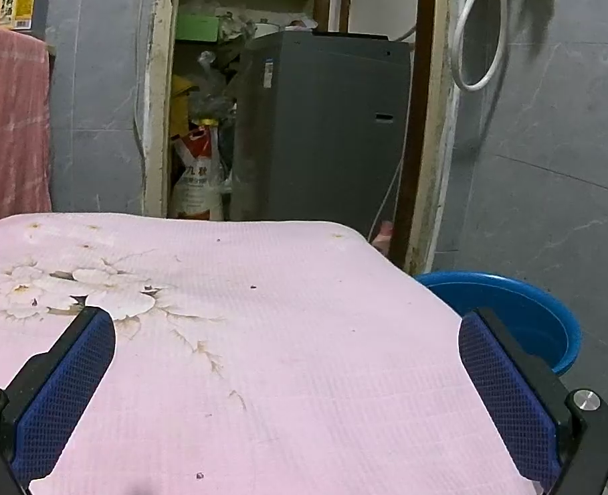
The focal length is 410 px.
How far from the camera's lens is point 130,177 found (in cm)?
81.6

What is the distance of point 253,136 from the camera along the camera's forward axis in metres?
1.428

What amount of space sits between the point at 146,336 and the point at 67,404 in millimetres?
164

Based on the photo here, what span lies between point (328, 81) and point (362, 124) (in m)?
0.194

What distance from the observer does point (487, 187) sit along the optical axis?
3.354 feet

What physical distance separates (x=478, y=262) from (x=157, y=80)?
937mm

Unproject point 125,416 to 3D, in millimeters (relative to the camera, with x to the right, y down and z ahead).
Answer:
(-87, 87, 180)

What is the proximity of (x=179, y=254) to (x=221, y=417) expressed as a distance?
0.240 m

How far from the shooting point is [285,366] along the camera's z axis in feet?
0.773

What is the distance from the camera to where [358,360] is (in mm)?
253

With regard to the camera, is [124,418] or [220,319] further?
[220,319]

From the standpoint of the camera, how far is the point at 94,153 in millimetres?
768

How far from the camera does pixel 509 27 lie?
85.6cm

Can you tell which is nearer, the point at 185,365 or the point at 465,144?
the point at 185,365

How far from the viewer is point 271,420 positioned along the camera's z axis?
19.5cm

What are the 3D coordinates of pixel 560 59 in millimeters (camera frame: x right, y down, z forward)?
(594, -400, 728)

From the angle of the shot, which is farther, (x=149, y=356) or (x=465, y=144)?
(x=465, y=144)

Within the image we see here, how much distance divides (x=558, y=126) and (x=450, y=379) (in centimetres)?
79.5

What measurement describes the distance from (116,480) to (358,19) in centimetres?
201.1

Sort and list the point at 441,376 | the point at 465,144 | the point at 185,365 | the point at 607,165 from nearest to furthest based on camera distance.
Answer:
the point at 185,365, the point at 441,376, the point at 607,165, the point at 465,144

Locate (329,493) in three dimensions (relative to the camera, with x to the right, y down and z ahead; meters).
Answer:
(0.012, 0.109, 0.157)

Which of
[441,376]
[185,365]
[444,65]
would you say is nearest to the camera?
[185,365]

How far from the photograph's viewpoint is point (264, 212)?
136.9cm
